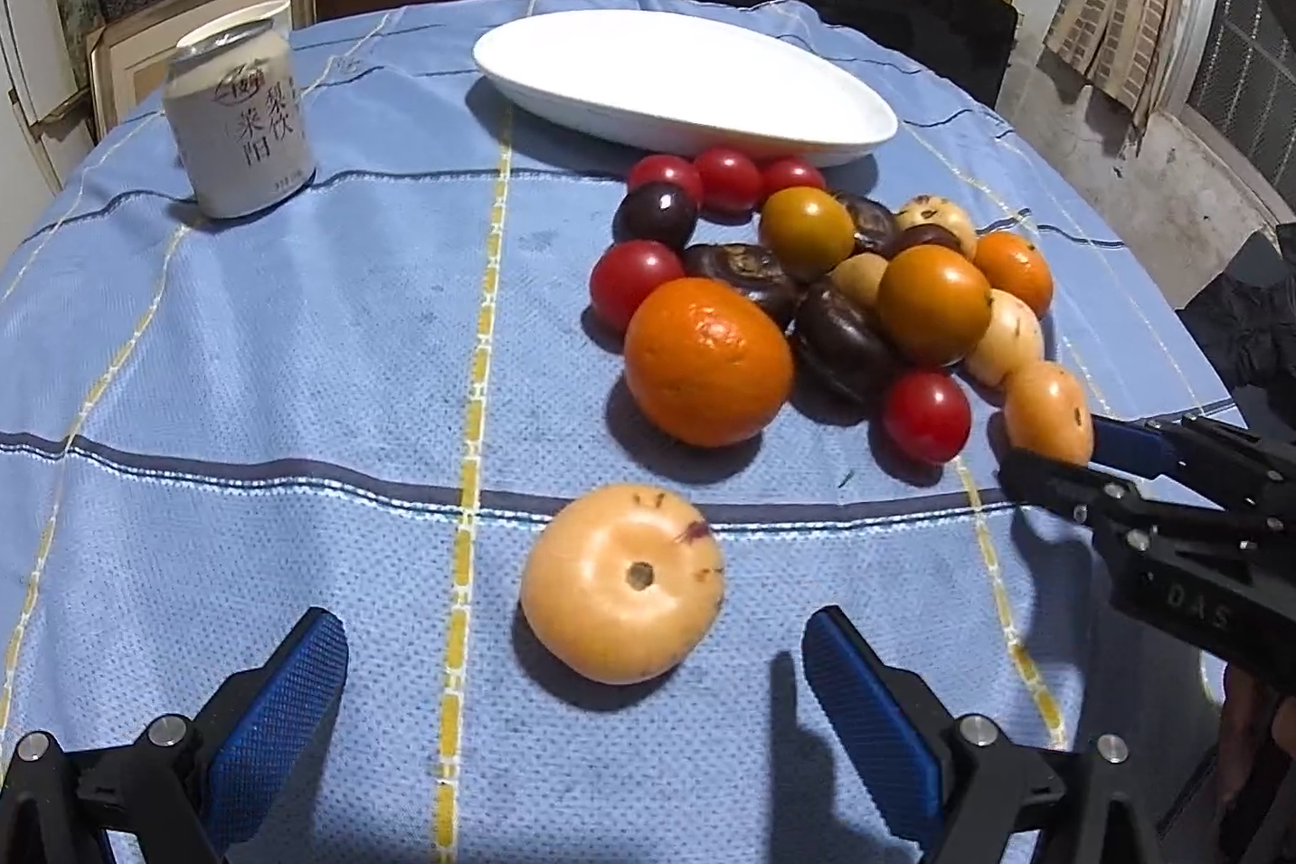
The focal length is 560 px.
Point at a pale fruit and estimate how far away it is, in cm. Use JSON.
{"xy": [623, 582], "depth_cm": 10.1}
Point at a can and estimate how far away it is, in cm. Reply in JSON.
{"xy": [243, 120], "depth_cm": 17.4}
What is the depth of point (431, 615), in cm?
12.4
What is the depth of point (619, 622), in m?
0.098
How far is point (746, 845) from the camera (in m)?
0.096
